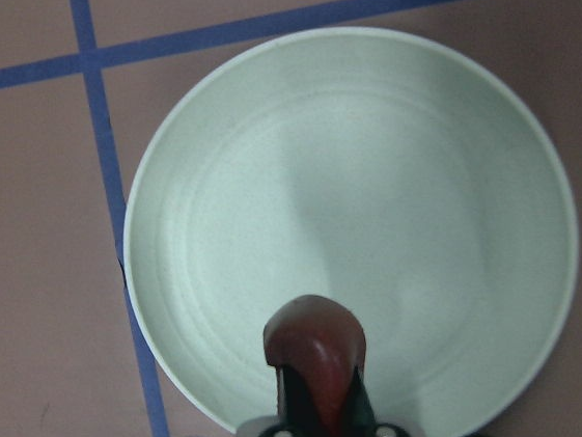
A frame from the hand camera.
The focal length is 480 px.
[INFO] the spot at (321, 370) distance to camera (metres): 0.135
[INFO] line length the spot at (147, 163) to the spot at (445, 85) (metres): 0.135
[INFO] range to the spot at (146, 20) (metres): 0.233
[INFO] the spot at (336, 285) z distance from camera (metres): 0.237
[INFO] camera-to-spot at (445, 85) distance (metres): 0.206
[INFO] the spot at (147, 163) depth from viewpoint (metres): 0.217
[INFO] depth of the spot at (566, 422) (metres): 0.236
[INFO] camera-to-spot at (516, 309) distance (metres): 0.219
